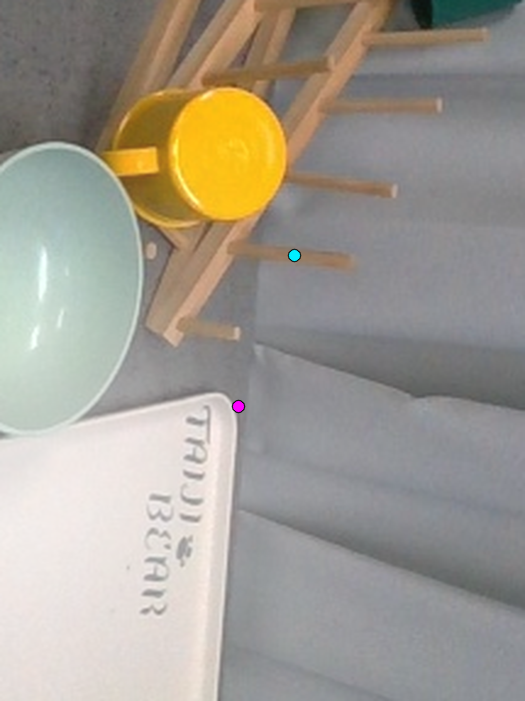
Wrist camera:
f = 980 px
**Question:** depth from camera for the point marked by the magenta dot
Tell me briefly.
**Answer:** 75.6 cm.

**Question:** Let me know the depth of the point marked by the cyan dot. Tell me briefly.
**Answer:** About 62.9 cm.

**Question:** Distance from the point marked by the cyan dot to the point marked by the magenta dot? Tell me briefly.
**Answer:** Approximately 16.8 cm.

